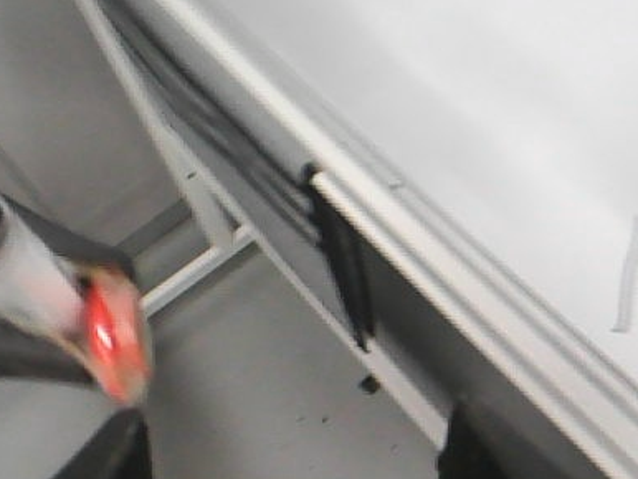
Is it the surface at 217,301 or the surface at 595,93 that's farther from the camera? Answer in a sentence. The surface at 217,301 is the more distant one.
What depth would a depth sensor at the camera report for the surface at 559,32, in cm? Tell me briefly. Roughly 21.9 cm.
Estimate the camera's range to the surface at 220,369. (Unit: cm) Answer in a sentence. I'd estimate 131.5 cm.
